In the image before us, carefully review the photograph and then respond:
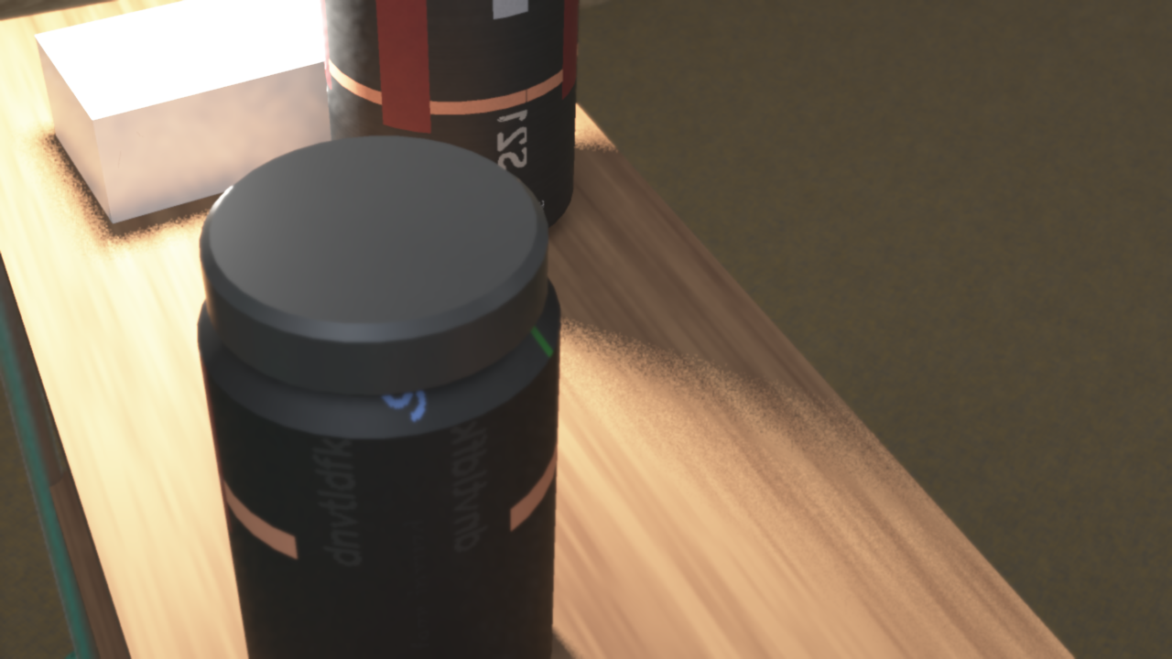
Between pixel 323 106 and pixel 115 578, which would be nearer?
pixel 115 578

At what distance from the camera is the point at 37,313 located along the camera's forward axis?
16.63 inches

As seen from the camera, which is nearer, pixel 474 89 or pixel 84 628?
pixel 474 89

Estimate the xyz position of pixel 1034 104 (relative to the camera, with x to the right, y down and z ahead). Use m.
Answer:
(0.822, -0.412, 2.860)

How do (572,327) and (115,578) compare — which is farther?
(572,327)

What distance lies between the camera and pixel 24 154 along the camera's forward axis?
0.483 m

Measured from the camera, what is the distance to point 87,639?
0.732m

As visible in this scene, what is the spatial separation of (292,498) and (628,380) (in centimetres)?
15.9

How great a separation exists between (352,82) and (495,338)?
183mm

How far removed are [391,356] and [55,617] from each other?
175.4cm

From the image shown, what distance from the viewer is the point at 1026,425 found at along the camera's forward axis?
217.7 centimetres

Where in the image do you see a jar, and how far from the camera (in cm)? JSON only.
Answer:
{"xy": [385, 402], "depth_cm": 25.2}

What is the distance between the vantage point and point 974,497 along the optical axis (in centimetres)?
206.3

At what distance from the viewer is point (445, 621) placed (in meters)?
0.283

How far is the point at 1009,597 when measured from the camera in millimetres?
354

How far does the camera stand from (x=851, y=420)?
1.310 feet

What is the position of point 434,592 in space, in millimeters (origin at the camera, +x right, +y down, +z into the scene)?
(-27, 47, 277)

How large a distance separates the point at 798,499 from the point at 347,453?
0.507 feet
